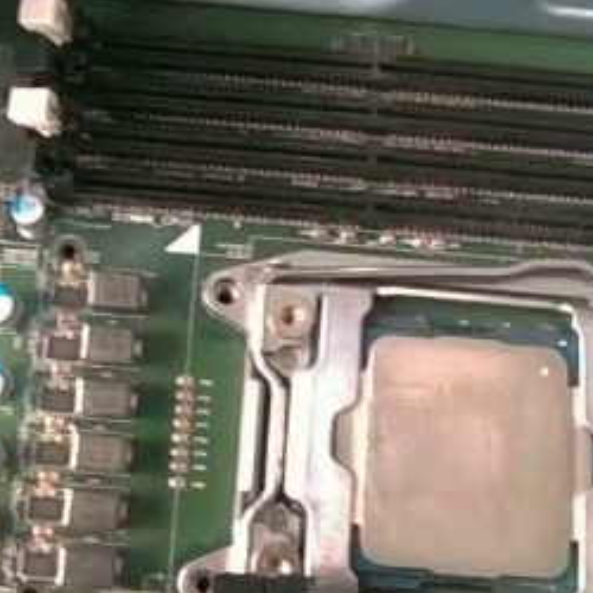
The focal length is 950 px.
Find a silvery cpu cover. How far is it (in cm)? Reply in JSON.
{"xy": [456, 297], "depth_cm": 18.4}
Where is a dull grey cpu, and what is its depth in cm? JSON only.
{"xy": [468, 454], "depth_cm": 17.4}
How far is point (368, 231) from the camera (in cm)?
19.1
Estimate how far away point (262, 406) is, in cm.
18.0
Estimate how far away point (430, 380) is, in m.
0.18
